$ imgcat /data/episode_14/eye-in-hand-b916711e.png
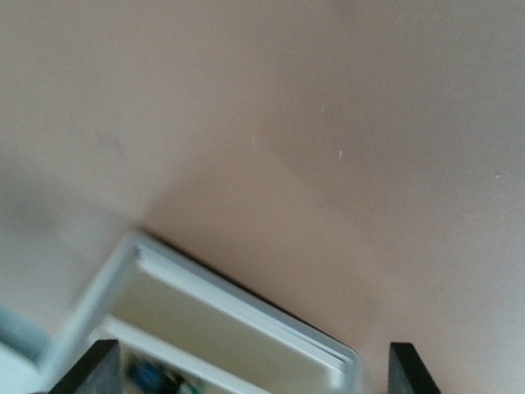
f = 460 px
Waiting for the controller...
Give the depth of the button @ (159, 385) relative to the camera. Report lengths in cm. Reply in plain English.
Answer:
Close to 43.3 centimeters.
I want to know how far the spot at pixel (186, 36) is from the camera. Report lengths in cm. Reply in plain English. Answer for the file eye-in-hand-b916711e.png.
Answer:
Looks like 26.2 centimeters.
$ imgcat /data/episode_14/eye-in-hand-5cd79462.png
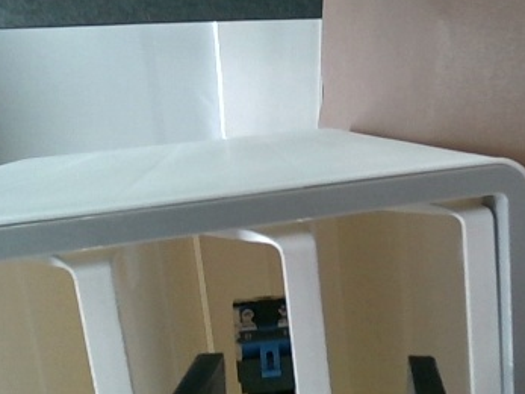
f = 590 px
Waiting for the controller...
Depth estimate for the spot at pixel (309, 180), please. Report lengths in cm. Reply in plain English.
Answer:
Depth: 19.8 centimeters.
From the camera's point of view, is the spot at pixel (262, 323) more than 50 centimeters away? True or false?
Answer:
false
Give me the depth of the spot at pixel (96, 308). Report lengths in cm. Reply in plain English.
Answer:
Roughly 20.1 centimeters.
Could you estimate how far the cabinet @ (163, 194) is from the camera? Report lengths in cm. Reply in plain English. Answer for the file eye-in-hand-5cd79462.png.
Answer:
It's 20.7 centimeters away.
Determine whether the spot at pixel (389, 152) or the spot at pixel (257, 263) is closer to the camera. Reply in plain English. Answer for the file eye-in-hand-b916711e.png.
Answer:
The spot at pixel (389, 152) is nearer the lens.
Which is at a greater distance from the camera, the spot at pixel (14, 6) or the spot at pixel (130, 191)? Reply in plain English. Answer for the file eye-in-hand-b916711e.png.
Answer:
Probably the spot at pixel (130, 191).
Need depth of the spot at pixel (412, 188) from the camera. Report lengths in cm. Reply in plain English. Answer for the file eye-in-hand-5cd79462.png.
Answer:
19.6 centimeters or so.
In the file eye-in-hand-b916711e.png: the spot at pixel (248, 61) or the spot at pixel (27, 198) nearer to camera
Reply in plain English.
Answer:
Going with the spot at pixel (248, 61).
